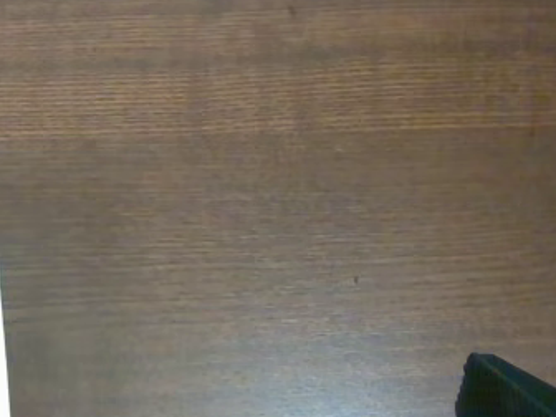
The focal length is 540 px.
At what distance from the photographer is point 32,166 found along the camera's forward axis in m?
0.273

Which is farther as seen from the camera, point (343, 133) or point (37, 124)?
point (343, 133)

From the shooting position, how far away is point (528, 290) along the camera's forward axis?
0.342 metres

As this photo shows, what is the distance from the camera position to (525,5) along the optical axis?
346 mm

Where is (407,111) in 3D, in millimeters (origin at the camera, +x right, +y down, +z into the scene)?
(75, -57, 326)

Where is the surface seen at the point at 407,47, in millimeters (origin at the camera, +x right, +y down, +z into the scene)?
(75, -96, 327)

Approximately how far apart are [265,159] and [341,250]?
0.221ft

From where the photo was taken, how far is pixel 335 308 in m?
0.313

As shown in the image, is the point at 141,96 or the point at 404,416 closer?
the point at 141,96

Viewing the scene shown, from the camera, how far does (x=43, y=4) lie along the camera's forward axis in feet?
0.904

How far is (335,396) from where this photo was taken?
0.312m

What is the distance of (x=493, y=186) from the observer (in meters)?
0.338

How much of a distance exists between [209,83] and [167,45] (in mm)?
32

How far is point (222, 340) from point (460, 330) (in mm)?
139

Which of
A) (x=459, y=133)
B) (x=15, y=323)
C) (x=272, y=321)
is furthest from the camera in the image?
(x=459, y=133)

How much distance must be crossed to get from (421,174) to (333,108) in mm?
64

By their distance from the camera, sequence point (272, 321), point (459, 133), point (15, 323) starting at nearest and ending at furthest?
point (15, 323)
point (272, 321)
point (459, 133)

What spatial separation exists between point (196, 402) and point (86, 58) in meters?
0.198

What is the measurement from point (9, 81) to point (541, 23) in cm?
31.8

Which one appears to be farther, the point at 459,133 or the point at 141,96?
the point at 459,133

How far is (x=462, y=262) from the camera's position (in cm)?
33.2

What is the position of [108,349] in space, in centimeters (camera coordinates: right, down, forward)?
(-9.1, 7.6, 28.2)

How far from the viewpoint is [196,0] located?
0.296 m
